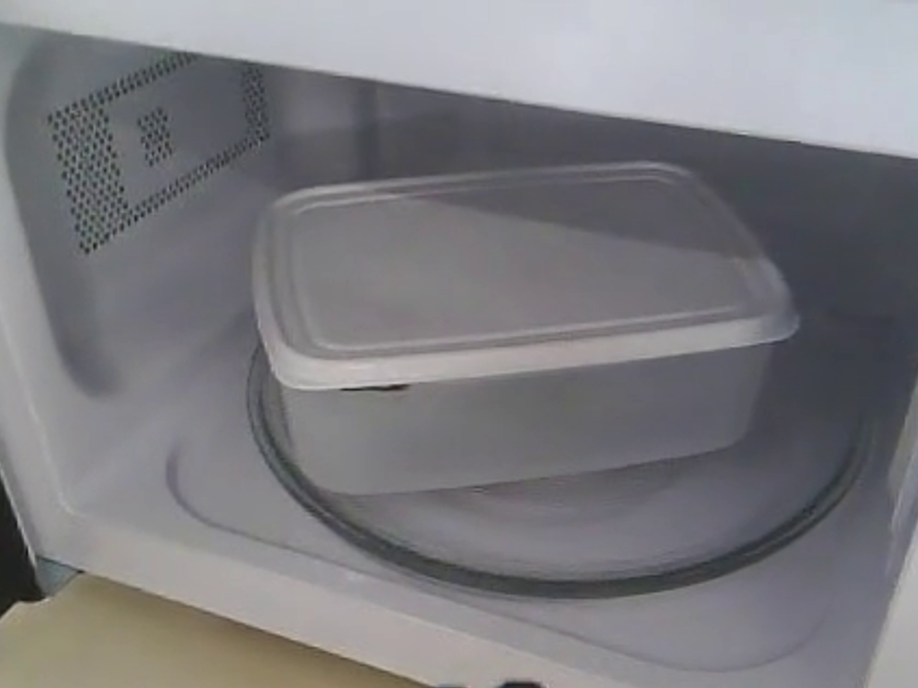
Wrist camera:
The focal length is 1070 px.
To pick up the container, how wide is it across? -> Just about 19 centimeters.
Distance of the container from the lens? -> Somewhere near 38 centimeters.
